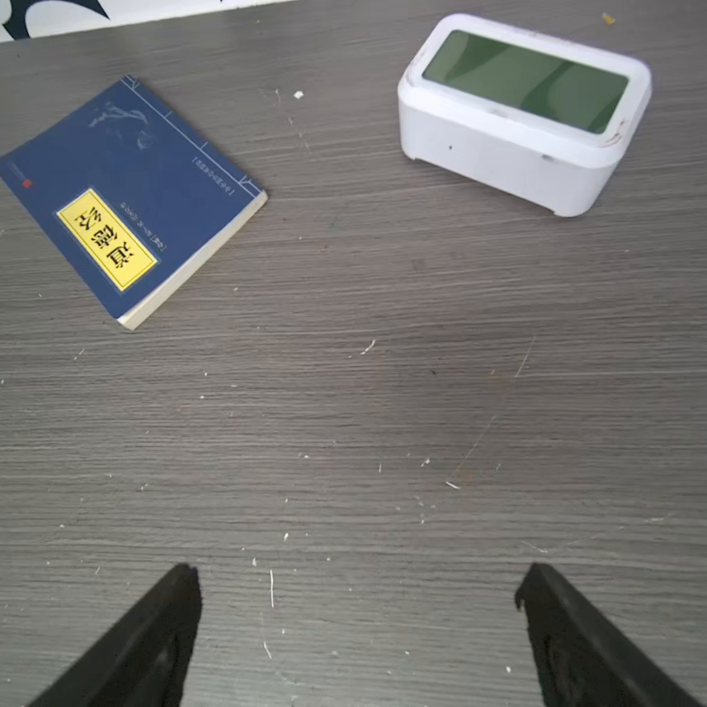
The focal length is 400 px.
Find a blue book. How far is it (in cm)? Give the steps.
Location: (139, 200)
Edge pixels: (59, 249), (192, 129)
Size in the image = √((192 − 59)² + (249 − 129)²) = 179 px
Real size ≈ 12.8 cm
Distance from the camera = focal length × real size ÷ size in the image = 400 × 12.8 ÷ 179 = 28.6 cm
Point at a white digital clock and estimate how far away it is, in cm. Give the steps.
Location: (520, 106)
Edge pixels: (410, 64), (626, 148)
Size in the image = √((626 − 410)² + (148 − 64)²) = 232 px
Real size ≈ 13.2 cm
Distance from the camera = focal length × real size ÷ size in the image = 400 × 13.2 ÷ 232 = 22.8 cm
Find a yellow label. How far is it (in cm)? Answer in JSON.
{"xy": [119, 254], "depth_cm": 27.6}
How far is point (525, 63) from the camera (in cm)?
23.2
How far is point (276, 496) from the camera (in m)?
0.226
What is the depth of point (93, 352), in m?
0.273
